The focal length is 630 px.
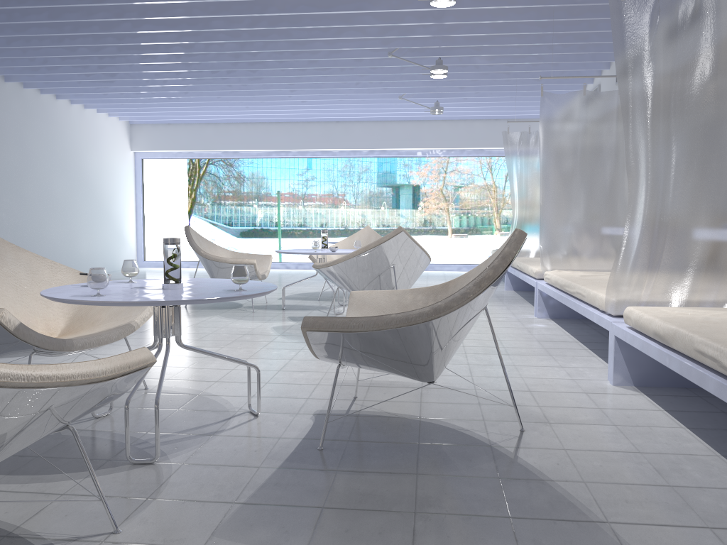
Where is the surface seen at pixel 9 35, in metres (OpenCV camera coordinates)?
(-3.19, -2.14, 5.68)

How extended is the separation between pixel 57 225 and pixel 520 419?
8.00m

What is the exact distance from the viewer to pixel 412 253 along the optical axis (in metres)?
4.65

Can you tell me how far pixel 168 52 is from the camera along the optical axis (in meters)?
6.24

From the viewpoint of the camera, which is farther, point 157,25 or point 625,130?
point 157,25

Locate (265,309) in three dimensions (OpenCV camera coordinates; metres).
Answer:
(-0.88, 0.34, 5.67)

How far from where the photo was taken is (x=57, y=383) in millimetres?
1246

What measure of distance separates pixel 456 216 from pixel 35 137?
7.18m

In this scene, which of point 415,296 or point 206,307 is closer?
point 415,296

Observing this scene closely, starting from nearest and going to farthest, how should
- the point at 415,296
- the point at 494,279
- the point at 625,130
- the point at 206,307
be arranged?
the point at 494,279, the point at 415,296, the point at 625,130, the point at 206,307

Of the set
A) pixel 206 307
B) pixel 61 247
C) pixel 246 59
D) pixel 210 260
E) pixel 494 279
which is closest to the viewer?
pixel 494 279

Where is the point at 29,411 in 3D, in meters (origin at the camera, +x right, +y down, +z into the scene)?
(-0.67, 0.28, 1.25)

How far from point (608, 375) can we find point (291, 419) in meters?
1.64

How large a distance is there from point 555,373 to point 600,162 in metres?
2.53

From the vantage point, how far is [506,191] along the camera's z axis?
38.9 ft

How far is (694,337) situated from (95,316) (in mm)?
2516

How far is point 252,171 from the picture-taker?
486 inches

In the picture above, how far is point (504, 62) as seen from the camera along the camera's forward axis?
259 inches

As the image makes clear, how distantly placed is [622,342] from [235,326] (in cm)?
279

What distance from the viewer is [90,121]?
31.0 feet

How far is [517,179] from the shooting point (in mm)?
7323

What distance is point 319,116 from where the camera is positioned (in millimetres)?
9962

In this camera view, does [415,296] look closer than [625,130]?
Yes
